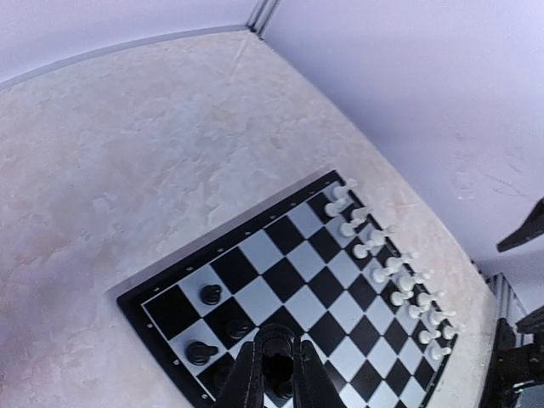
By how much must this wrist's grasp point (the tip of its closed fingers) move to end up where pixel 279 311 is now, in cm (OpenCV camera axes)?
(0.4, 3.8, 14.3)

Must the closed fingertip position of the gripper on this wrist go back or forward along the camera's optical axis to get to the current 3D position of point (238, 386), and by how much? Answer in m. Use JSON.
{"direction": "back", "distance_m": 0.028}

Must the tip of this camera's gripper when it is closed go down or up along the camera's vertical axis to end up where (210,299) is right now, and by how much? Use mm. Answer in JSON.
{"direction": "down", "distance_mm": 20}

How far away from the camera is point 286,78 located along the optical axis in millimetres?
464

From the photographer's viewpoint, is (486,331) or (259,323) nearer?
(259,323)

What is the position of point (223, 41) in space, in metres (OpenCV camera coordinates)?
(-0.084, -0.272, 0.446)

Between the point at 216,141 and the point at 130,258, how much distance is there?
16.3cm

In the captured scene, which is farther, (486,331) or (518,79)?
(486,331)

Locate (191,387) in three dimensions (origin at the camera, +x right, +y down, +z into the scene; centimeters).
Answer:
(-5.7, 12.7, 17.8)

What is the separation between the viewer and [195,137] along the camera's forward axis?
0.315 meters

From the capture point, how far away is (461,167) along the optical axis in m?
0.467

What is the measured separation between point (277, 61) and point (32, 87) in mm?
385

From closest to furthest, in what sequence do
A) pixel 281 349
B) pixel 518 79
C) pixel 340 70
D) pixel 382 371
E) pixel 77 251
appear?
pixel 281 349 → pixel 77 251 → pixel 382 371 → pixel 518 79 → pixel 340 70

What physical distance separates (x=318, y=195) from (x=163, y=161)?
167 millimetres

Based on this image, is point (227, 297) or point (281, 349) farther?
point (227, 297)

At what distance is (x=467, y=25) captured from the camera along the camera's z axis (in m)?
0.342

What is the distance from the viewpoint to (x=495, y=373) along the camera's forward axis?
32.5 cm

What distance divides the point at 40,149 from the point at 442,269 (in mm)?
531

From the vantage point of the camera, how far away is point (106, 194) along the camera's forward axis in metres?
0.237

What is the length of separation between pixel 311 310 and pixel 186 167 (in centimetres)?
18.2

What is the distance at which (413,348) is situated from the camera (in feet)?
0.908

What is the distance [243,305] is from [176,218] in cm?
9.7

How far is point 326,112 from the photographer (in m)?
0.460

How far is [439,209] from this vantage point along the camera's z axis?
53.1 centimetres

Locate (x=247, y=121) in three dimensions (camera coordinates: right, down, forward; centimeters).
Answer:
(-3.2, -10.4, 36.5)

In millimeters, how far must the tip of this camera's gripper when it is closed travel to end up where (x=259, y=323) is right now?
138

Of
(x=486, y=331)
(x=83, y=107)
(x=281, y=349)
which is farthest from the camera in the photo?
(x=486, y=331)
